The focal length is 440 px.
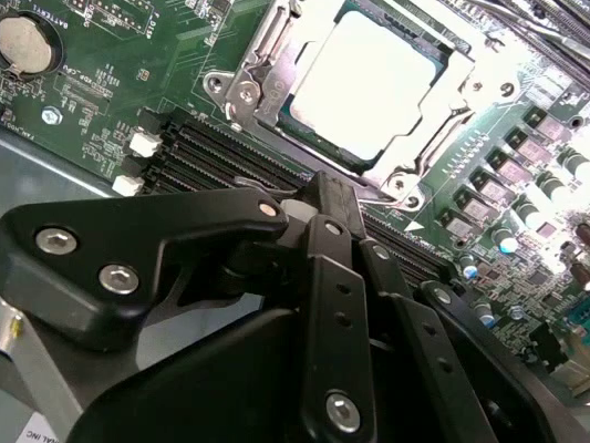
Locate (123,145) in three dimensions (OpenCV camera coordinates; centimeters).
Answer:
(-7.2, -3.2, 18.5)

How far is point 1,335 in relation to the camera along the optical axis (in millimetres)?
75

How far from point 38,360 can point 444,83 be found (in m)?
0.149

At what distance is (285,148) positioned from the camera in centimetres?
18.0

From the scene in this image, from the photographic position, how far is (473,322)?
0.381ft

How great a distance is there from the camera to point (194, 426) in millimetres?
61

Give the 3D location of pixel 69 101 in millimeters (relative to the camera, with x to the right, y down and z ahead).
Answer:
(-91, -48, 176)

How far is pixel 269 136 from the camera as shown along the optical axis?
0.582 feet

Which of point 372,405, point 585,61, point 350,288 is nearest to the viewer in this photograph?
point 372,405

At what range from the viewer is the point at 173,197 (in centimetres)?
10.1

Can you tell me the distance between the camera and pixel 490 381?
0.101 metres

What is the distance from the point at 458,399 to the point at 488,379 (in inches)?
1.14

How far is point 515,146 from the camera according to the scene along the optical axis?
17.0 cm

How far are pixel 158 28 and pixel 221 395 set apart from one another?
14.1 cm

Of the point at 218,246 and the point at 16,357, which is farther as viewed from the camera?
the point at 218,246

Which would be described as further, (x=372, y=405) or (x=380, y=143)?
(x=380, y=143)

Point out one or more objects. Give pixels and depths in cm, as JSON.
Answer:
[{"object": "cpu", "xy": [370, 81], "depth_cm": 15.7}]
